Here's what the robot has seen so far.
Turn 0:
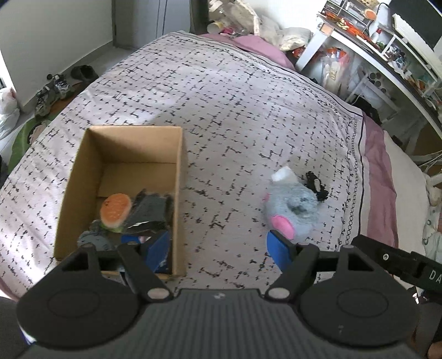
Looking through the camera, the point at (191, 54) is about 0.533 metres away.
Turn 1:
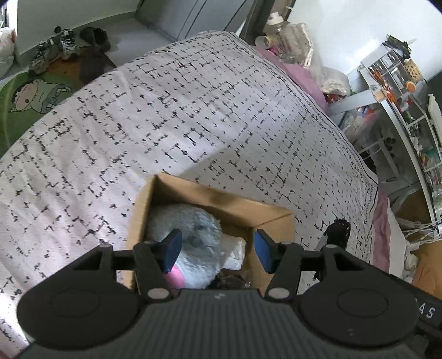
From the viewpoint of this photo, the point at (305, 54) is 0.633 metres away.
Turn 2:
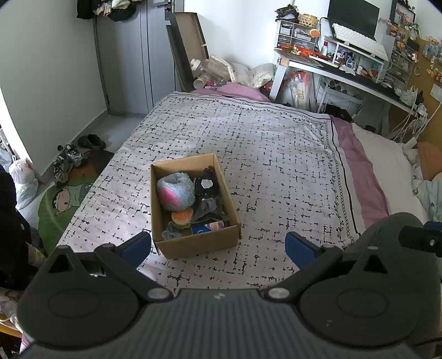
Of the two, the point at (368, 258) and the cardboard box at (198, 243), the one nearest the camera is the point at (368, 258).
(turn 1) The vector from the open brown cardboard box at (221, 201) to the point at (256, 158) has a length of 0.177 metres.
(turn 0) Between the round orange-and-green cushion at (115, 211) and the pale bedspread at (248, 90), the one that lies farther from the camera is the pale bedspread.
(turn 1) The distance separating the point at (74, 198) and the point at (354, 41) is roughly 1.215 metres.
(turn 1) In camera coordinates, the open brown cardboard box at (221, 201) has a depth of 0.202 metres.
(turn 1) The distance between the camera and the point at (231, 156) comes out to 0.330 metres.
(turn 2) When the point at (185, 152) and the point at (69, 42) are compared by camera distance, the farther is the point at (69, 42).
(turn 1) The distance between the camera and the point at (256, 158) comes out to 0.355 metres.
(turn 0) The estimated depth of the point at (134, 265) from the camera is 0.075 metres.
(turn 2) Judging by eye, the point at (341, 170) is 0.598 metres from the camera.
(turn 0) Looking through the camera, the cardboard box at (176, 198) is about 0.227 metres away.
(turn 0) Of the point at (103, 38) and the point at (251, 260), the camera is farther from the point at (103, 38).
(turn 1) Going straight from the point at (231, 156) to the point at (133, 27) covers 1.398 metres.
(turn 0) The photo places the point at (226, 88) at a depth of 0.490 metres.
